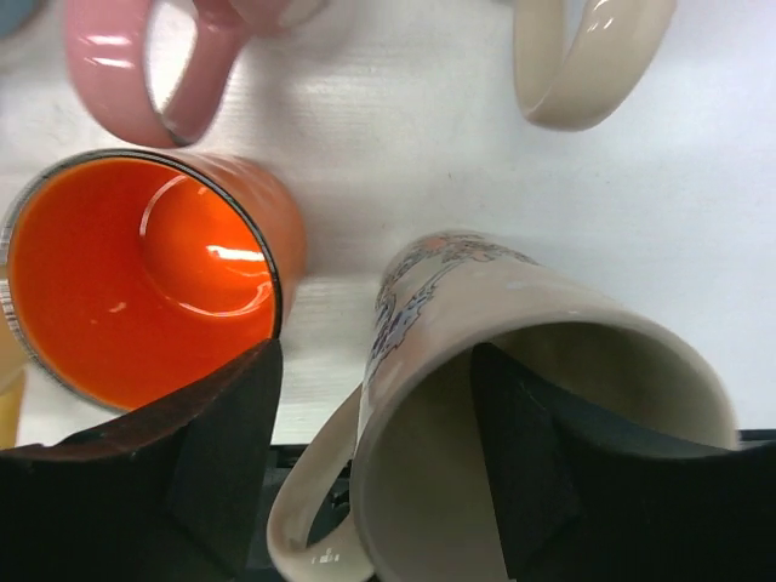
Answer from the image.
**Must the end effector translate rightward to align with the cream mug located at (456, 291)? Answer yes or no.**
Yes

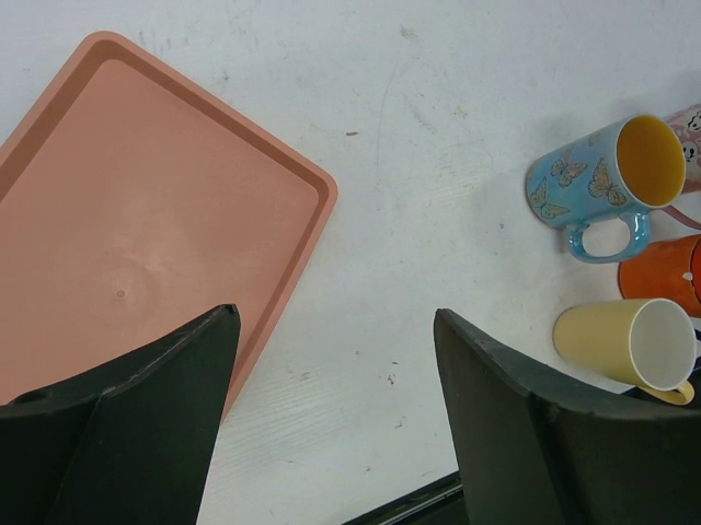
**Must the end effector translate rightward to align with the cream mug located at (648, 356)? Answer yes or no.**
Yes

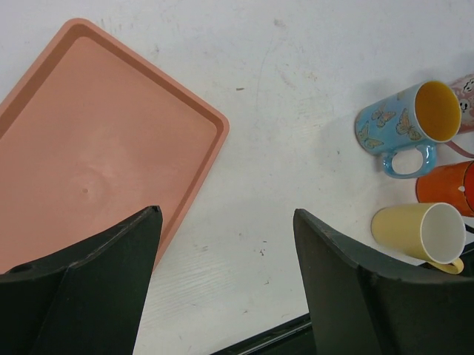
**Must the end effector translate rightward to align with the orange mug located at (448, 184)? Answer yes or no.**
Yes

